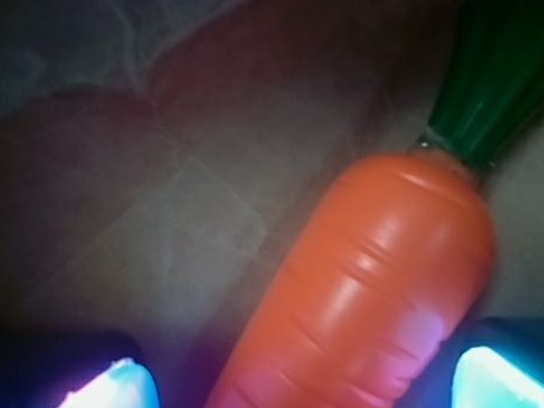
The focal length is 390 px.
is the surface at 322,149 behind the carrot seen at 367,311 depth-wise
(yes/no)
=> Yes.
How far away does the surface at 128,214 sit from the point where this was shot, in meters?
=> ~0.071 m.
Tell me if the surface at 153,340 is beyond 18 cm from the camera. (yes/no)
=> No.
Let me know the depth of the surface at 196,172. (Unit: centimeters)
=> ~7.5 cm.
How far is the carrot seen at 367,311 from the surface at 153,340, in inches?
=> ~1.7 in.
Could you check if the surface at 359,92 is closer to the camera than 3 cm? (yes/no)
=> No.
